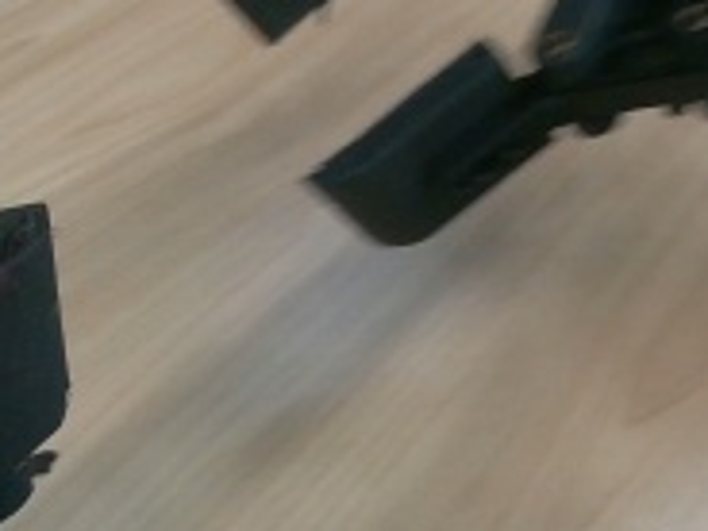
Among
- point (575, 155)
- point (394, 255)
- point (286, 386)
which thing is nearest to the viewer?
point (286, 386)

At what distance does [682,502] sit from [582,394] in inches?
1.70

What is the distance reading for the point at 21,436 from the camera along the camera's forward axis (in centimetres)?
8.2

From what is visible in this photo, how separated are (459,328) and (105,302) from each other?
0.389 ft

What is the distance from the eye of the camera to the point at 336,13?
379mm

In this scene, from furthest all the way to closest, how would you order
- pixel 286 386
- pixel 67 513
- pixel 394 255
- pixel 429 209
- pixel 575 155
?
pixel 575 155, pixel 394 255, pixel 286 386, pixel 67 513, pixel 429 209

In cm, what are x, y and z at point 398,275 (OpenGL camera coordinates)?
(1.6, -0.3, -29.5)

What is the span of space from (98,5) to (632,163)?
0.799ft

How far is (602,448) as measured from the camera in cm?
26.2

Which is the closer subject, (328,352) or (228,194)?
(328,352)

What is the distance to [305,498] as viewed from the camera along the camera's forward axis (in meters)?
0.247

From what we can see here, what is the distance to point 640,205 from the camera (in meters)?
0.322

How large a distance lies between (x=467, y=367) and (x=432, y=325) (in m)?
0.019

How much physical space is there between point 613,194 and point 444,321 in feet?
0.307

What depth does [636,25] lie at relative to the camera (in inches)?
5.25

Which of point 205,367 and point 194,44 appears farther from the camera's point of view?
point 194,44

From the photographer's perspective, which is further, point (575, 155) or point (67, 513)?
point (575, 155)

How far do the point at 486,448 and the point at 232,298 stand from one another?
0.319 ft

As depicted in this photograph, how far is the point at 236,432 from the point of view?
25.8 centimetres

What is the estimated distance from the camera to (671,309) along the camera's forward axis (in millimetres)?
294

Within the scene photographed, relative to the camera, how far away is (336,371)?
272 millimetres

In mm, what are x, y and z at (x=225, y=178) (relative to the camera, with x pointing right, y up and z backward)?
(-48, 33, -316)

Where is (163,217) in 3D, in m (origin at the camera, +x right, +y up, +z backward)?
(-0.069, 0.018, -0.304)
